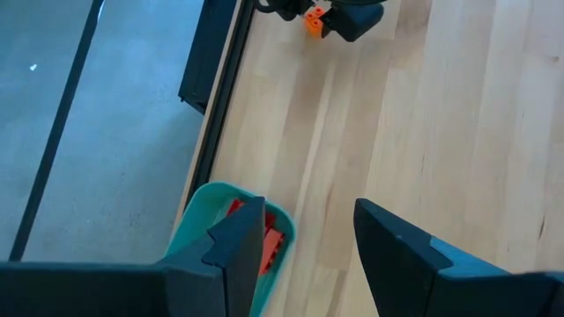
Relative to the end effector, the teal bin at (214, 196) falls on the left.
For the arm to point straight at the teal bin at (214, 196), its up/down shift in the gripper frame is 0.131 m down.
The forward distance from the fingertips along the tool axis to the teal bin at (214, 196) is 0.268 m.
